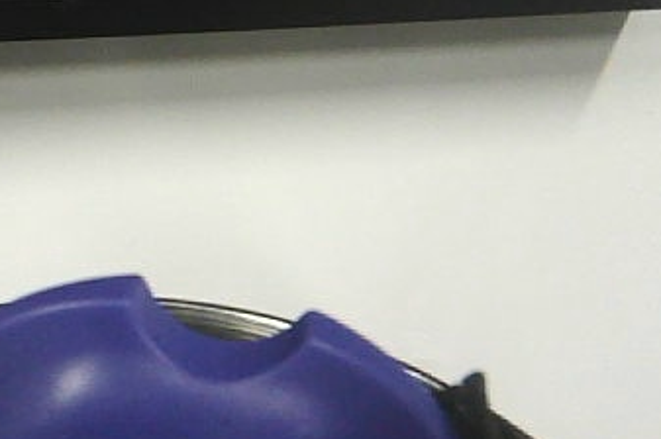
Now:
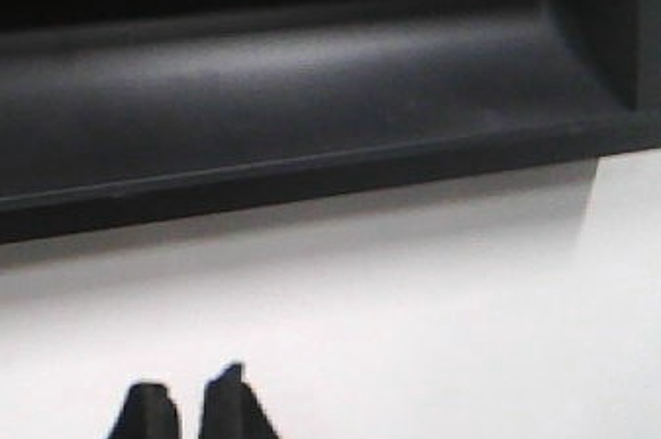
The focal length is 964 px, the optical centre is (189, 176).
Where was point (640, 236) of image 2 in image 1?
[658, 104]
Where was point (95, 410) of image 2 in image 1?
[17, 248]
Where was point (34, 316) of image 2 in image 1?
out of view
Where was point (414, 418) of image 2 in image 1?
[377, 284]
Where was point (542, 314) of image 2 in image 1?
[535, 182]
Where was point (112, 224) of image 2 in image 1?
[49, 33]
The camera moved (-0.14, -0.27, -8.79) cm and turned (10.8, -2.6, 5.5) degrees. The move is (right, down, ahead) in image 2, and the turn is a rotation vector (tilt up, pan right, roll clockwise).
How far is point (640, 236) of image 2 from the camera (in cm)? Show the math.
Same point in image 1: (658, 104)
Lens distortion: small
Without the rotation = (658, 104) rotated by (-10.8, 2.6, -5.5) degrees = (712, 239)
Parallax in x = 712 − 640 = 72 px
Pixels from centre = 712 − 189 = 523 px
Depth = (focal length × move right − pixels from centre × move ahead) ÷ parallax = (964 × (-0.14) − 523 × (-8.79)) ÷ 72 = (-134.96 − (-4597.17)) ÷ 72 = 4462.21 ÷ 72 = 62.0 cm
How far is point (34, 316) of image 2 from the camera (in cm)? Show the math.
Same point in image 1: out of view, so can't triangulate
Depth ≈ 52.3 cm
